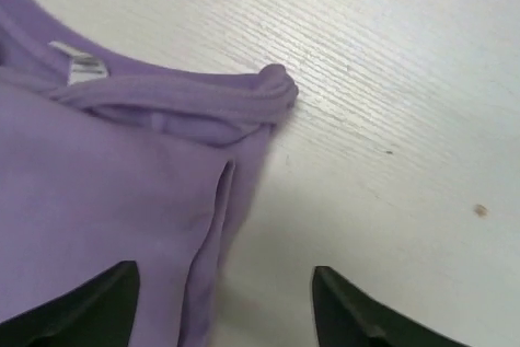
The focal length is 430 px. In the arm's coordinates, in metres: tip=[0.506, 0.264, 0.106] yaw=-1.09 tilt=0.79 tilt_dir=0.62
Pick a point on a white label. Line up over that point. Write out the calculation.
White label: at (87, 68)
Where the gripper would land: (251, 242)
Offset right in the image: about -0.090 m
Offset up in the image: about 0.093 m
Image right, in the arm's axes = (cos(yaw), sin(yaw)) = (cos(-1.09), sin(-1.09)) = (0.462, -0.887)
Image up, in the arm's axes = (-sin(yaw), cos(yaw)) = (0.887, 0.462)
Move = offset right * image right + offset up * image up = -0.090 * (0.462, -0.887) + 0.093 * (0.887, 0.462) = (0.041, 0.123) m
Goal = tip + move = (0.506, 0.264) + (0.041, 0.123) = (0.547, 0.387) m
Distance to move = sqrt(0.041^2 + 0.123^2) = 0.130 m
Lined up already (within 0.02 m)? 0.130 >= 0.02, so no
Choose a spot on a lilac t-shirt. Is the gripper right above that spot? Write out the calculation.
Lilac t-shirt: at (34, 181)
Where the gripper would land: (251, 242)
Offset right in the image: about -0.118 m
Offset up in the image: about 0.032 m
Image right, in the arm's axes = (cos(yaw), sin(yaw)) = (cos(-1.09), sin(-1.09)) = (0.462, -0.887)
Image up, in the arm's axes = (-sin(yaw), cos(yaw)) = (0.887, 0.462)
Move = offset right * image right + offset up * image up = -0.118 * (0.462, -0.887) + 0.032 * (0.887, 0.462) = (-0.026, 0.119) m
Goal = tip + move = (0.506, 0.264) + (-0.026, 0.119) = (0.480, 0.383) m
Distance to move = sqrt((-0.026)^2 + 0.119^2) = 0.122 m
Lined up (within 0.02 m)? 0.122 >= 0.02, so no
